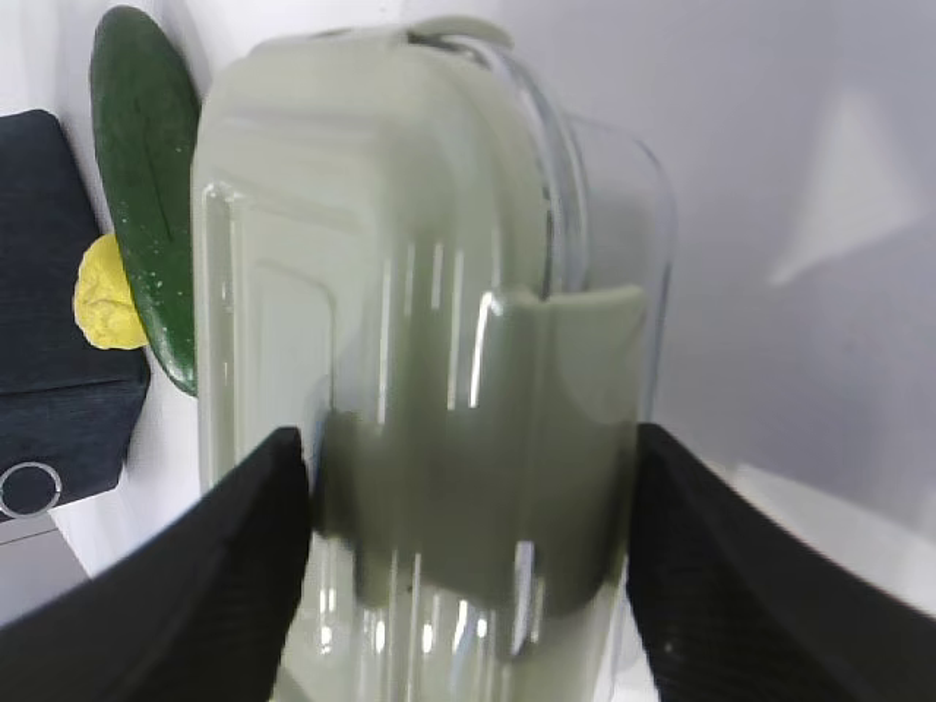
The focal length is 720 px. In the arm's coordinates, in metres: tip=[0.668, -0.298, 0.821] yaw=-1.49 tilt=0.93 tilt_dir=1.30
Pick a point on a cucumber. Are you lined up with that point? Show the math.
Cucumber: at (144, 101)
Going straight down, the gripper lands at: (464, 474)
Error right in the image ≈ -0.213 m
Error up in the image ≈ 0.088 m
Image right, in the arm's axes = (cos(yaw), sin(yaw)) = (cos(-1.49), sin(-1.49)) = (0.081, -0.997)
Image up, in the arm's axes = (-sin(yaw), cos(yaw)) = (0.997, 0.081)
Move = error right * image right + error up * image up = -0.213 * (0.081, -0.997) + 0.088 * (0.997, 0.081) = (0.070, 0.219) m
New position = tip + move = (0.668, -0.298) + (0.070, 0.219) = (0.738, -0.079) m
Distance to move = sqrt(0.070^2 + 0.219^2) = 0.230 m
Lined up (within 0.02 m)? 0.230 >= 0.02, so no
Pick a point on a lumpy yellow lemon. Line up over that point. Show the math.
Lumpy yellow lemon: at (106, 313)
Going straight down, the gripper lands at: (464, 474)
Error right in the image ≈ -0.249 m
Error up in the image ≈ 0.003 m
Image right, in the arm's axes = (cos(yaw), sin(yaw)) = (cos(-1.49), sin(-1.49)) = (0.081, -0.997)
Image up, in the arm's axes = (-sin(yaw), cos(yaw)) = (0.997, 0.081)
Move = error right * image right + error up * image up = -0.249 * (0.081, -0.997) + 0.003 * (0.997, 0.081) = (-0.017, 0.248) m
New position = tip + move = (0.668, -0.298) + (-0.017, 0.248) = (0.651, -0.050) m
Distance to move = sqrt((-0.017)^2 + 0.248^2) = 0.249 m
Lined up already (within 0.02 m)? 0.249 >= 0.02, so no
